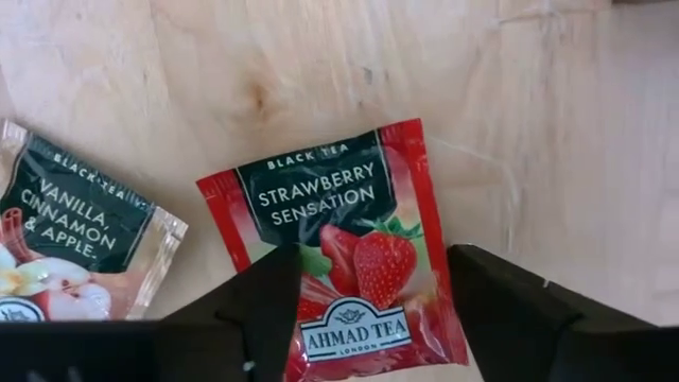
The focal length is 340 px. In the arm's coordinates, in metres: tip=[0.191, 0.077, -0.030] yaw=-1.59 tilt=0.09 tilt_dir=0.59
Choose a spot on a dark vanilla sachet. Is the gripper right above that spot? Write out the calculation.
Dark vanilla sachet: at (74, 239)
Going straight down, the gripper lands at: (374, 250)
Offset right in the picture ≈ -0.082 m
Offset up in the picture ≈ 0.010 m
Picture right, in the arm's axes = (cos(yaw), sin(yaw)) = (cos(-1.59), sin(-1.59)) = (-0.019, -1.000)
Picture up, in the arm's axes = (-sin(yaw), cos(yaw)) = (1.000, -0.019)
Move = offset right × picture right + offset up × picture up = -0.082 × (-0.019, -1.000) + 0.010 × (1.000, -0.019) = (0.012, 0.082) m
Target = tip + move = (0.191, 0.077) + (0.012, 0.082) = (0.203, 0.159) m
Length of the move = √(0.012² + 0.082²) = 0.083 m
Lined up (within 0.02 m)? 0.083 ≥ 0.02, so no
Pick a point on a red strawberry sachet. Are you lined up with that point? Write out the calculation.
Red strawberry sachet: at (340, 233)
Going straight down, the gripper lands at: (374, 250)
Offset right in the picture ≈ -0.010 m
Offset up in the picture ≈ 0.013 m
Picture right, in the arm's axes = (cos(yaw), sin(yaw)) = (cos(-1.59), sin(-1.59)) = (-0.019, -1.000)
Picture up, in the arm's axes = (-sin(yaw), cos(yaw)) = (1.000, -0.019)
Move = offset right × picture right + offset up × picture up = -0.010 × (-0.019, -1.000) + 0.013 × (1.000, -0.019) = (0.013, 0.010) m
Target = tip + move = (0.191, 0.077) + (0.013, 0.010) = (0.204, 0.087) m
Length of the move = √(0.013² + 0.010²) = 0.016 m
Lined up (within 0.02 m)? 0.016 < 0.02, so yes
